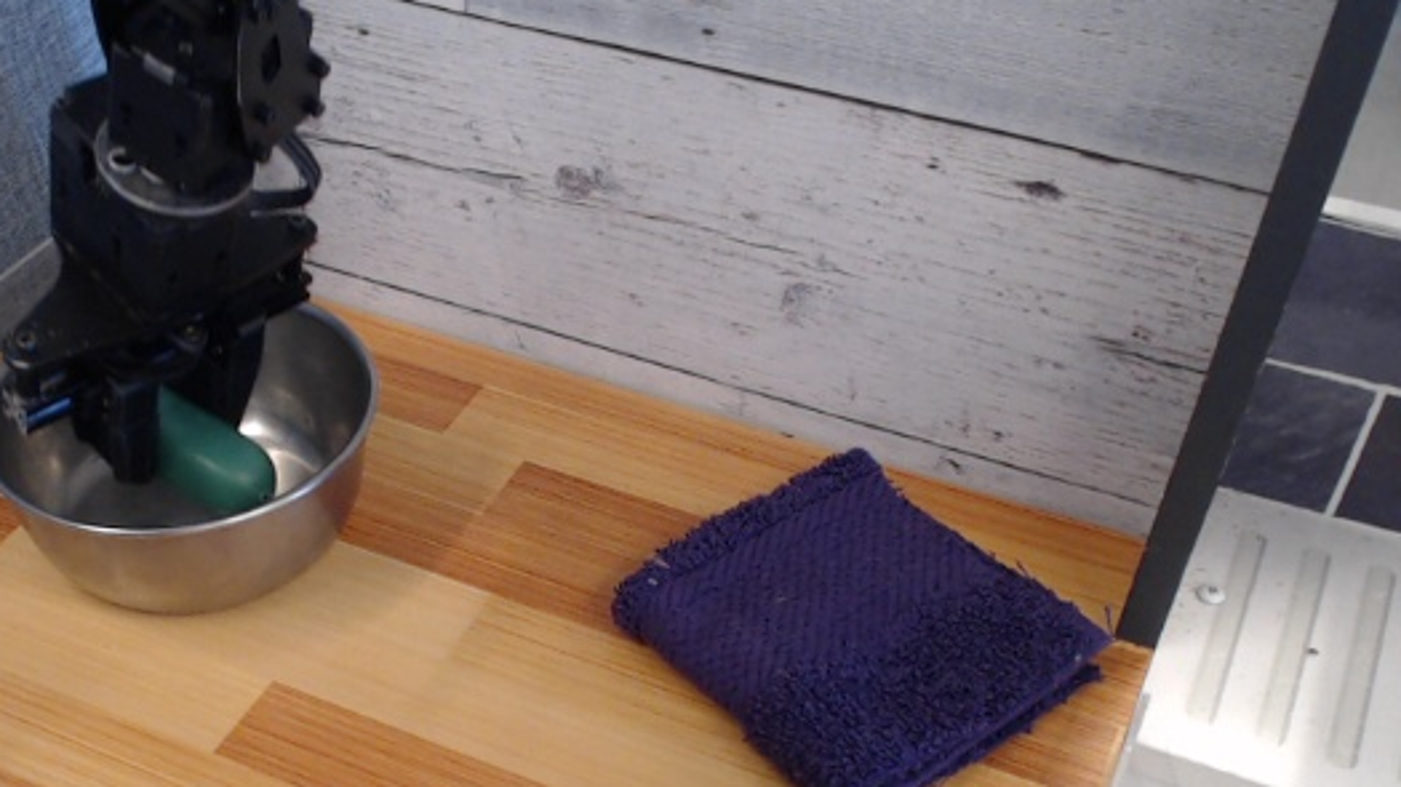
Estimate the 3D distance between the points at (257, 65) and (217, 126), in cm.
2.3
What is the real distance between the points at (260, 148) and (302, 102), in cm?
2.0
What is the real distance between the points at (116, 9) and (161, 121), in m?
0.028
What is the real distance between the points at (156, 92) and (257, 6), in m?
0.040
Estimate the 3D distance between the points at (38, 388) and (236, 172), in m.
0.080
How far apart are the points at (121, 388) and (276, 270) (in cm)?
6.9
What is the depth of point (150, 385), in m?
0.452
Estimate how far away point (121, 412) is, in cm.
45.1
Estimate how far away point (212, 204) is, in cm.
40.7
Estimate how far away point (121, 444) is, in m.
0.462
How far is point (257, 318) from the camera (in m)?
0.471
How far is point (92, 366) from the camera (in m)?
0.443
